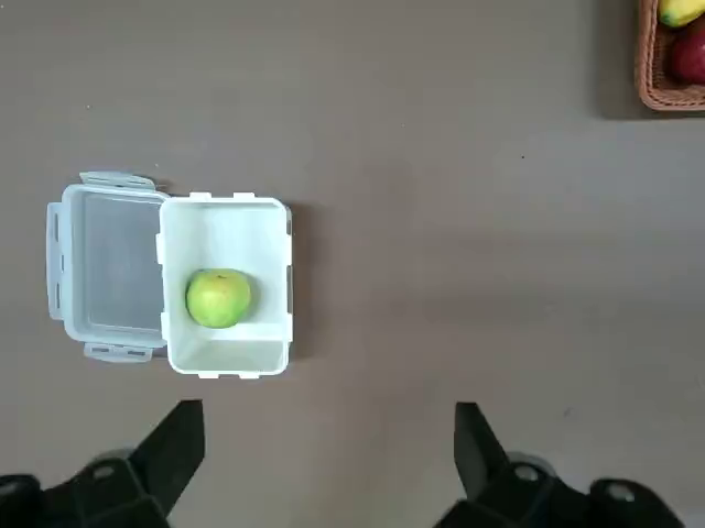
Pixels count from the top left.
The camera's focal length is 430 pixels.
- Where along the depth axis is point (x=275, y=486), counting from the camera?
- ~665 millimetres
- Let me know the depth of point (x=661, y=242).
- ~613 millimetres
- Is point (x=86, y=440) out past 1000 millimetres from the camera? (yes/no)
- no
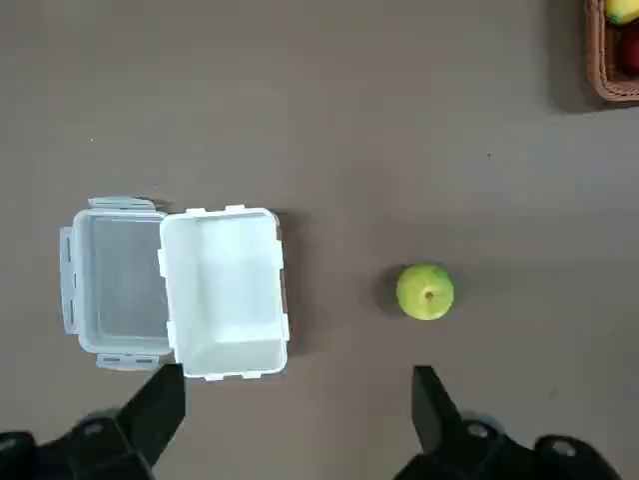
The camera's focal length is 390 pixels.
- Where along the depth axis is point (x=371, y=418), counting from the camera?
- ~623 millimetres
- Let me know the depth of point (x=345, y=157).
- ~585 millimetres
- Is point (x=582, y=221) out past 870 millimetres from the camera? (yes/no)
- no
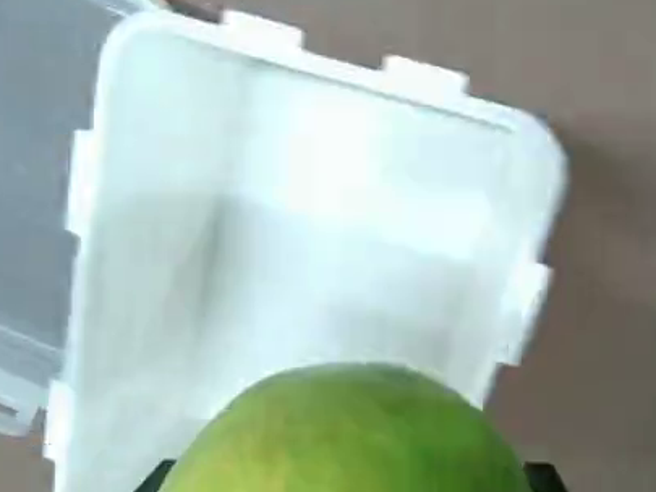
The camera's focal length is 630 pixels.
- Where along the depth axis is point (x=462, y=376), counting from the camera?
- ~226 millimetres
- Let me know the depth of point (x=272, y=258).
- ~321 millimetres
- Is point (x=55, y=4) out past 620 millimetres from the camera? (yes/no)
- no
